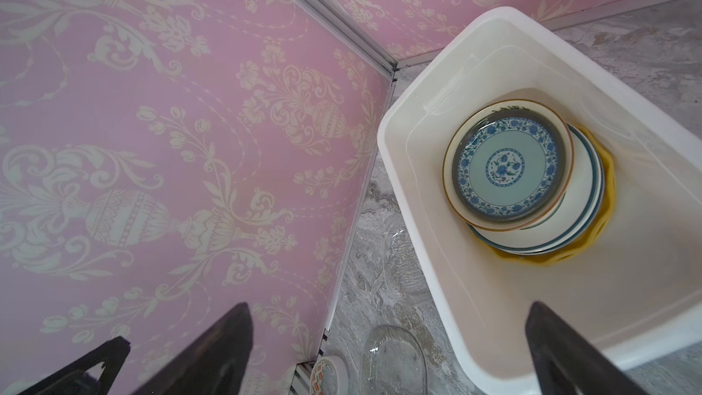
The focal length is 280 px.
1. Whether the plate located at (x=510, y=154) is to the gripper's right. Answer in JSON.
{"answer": true}
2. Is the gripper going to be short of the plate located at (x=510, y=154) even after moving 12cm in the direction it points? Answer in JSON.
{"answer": true}
